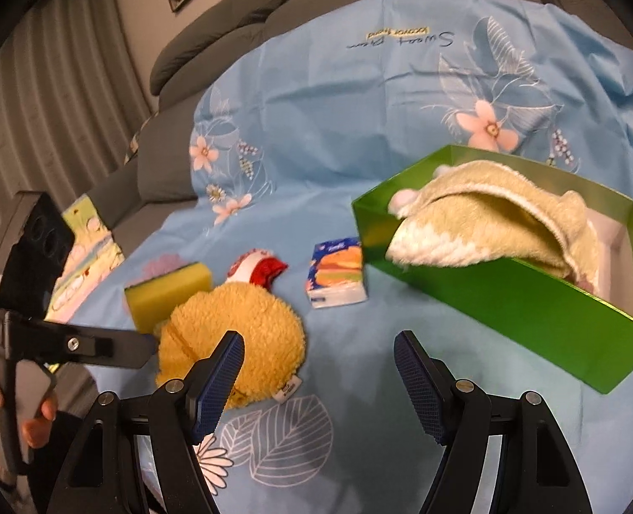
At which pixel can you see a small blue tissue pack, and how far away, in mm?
(337, 273), 223 mm

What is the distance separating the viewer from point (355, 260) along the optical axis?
0.230m

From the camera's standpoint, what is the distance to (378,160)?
369 mm

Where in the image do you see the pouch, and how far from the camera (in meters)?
(269, 332), 0.189 meters

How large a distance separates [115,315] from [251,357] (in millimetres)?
336

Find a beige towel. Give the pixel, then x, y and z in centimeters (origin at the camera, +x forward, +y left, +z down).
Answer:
(490, 219), at (11.8, -9.5, -2.2)

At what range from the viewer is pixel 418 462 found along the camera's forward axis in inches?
4.13

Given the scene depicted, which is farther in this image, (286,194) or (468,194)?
(286,194)

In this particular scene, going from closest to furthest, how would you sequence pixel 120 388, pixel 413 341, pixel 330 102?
1. pixel 413 341
2. pixel 120 388
3. pixel 330 102

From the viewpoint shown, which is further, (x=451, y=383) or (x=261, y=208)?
(x=261, y=208)

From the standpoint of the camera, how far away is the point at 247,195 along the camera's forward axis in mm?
562

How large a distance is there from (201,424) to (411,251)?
0.118 m

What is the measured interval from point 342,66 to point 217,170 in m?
0.369

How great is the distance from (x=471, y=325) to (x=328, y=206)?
26.9cm

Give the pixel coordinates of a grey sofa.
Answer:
(221, 30)

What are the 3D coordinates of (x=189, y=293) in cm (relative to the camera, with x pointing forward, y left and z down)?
(23.7, 12.8, 3.6)

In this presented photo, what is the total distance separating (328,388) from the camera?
16.4 centimetres

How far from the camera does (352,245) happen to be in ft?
0.820

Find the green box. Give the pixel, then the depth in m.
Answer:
[511,298], 0.130 m

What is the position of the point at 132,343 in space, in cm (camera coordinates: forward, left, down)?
(9.1, 8.4, 3.8)

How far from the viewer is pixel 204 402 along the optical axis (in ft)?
0.221

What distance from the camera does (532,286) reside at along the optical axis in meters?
0.111
